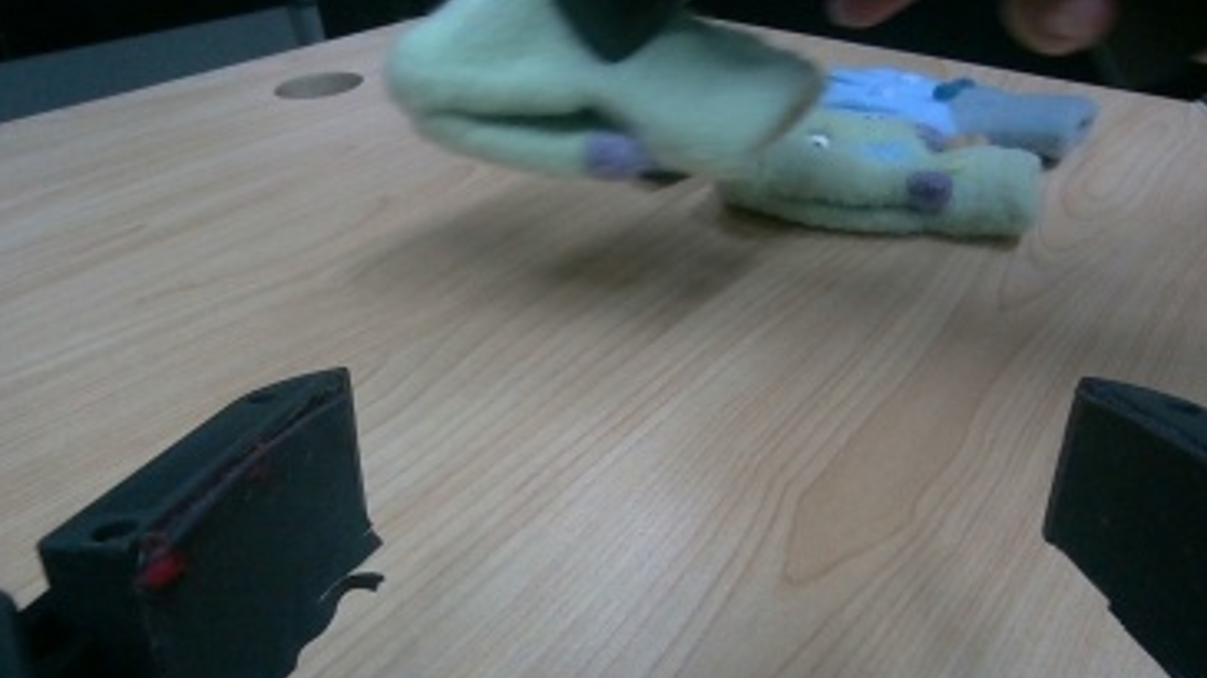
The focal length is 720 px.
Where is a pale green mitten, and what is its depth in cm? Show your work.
Position in the image: (504, 87)
Endpoints: (401, 37), (768, 138)
Size in pixels = √((768 - 401)² + (138 - 37)²) = 381 px
Real size ≈ 10.6 cm
Distance from the camera = focal length · real size / size in pixels = 720 · 10.6 / 381 = 20.0 cm
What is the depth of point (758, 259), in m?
0.25
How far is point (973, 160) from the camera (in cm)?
26.1
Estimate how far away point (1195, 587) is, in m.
0.07
